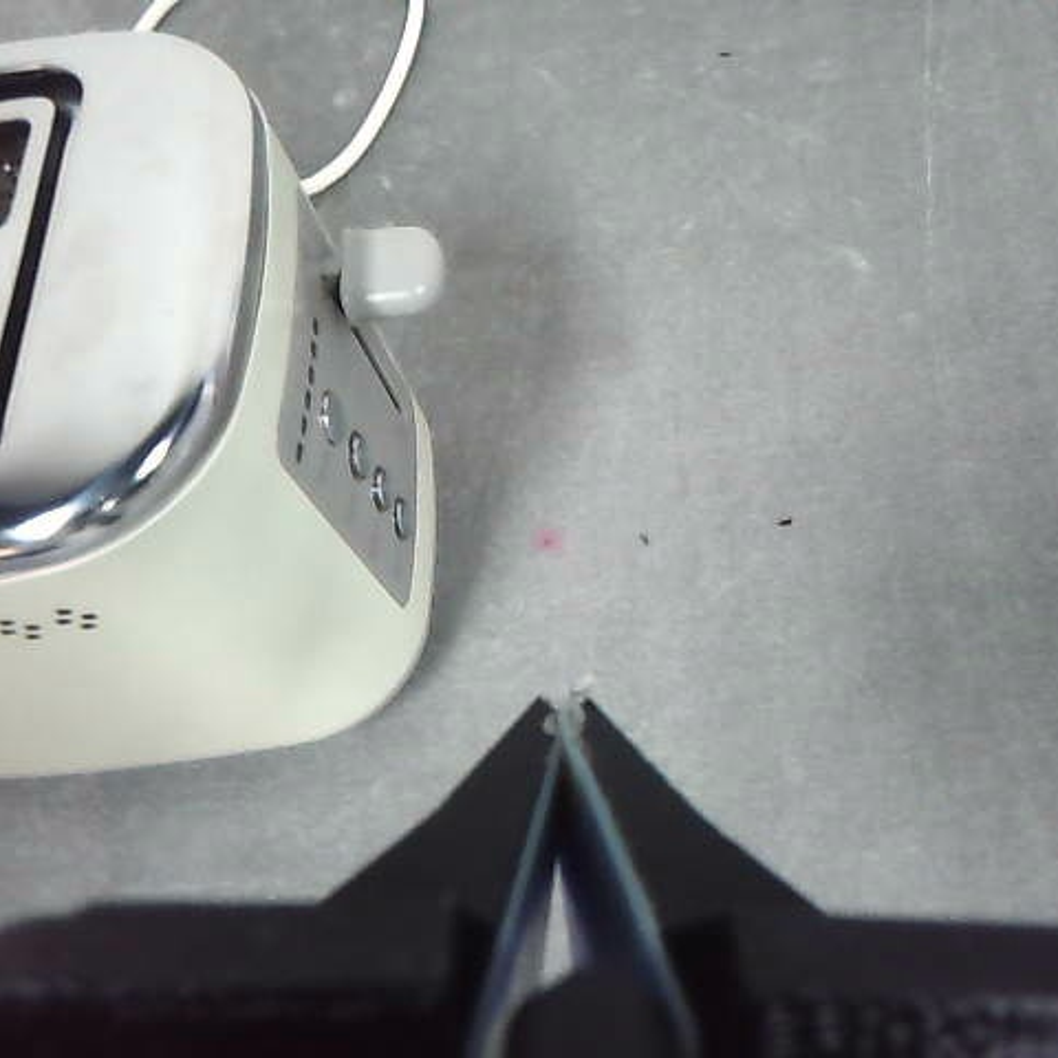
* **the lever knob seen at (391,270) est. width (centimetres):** 2.9
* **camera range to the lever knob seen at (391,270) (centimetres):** 27.6
